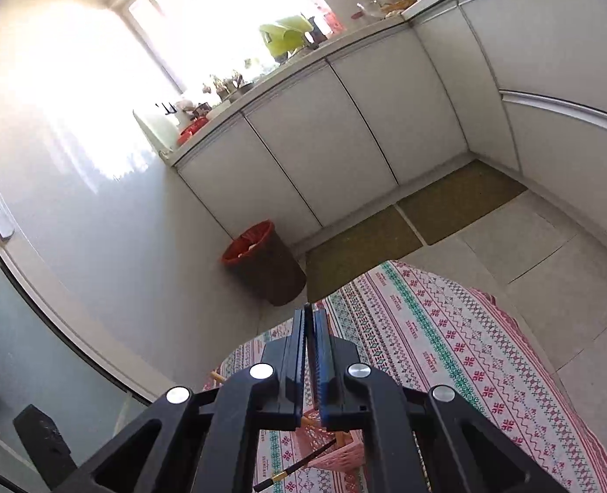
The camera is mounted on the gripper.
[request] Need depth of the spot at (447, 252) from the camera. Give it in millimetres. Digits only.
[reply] 807
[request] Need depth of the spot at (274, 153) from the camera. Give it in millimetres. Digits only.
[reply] 1046
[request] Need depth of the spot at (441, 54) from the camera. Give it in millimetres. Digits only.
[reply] 716
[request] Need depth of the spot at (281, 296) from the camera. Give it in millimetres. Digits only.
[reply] 1089
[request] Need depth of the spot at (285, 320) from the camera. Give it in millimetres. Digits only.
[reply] 1044
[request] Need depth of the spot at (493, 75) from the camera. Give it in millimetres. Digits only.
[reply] 530
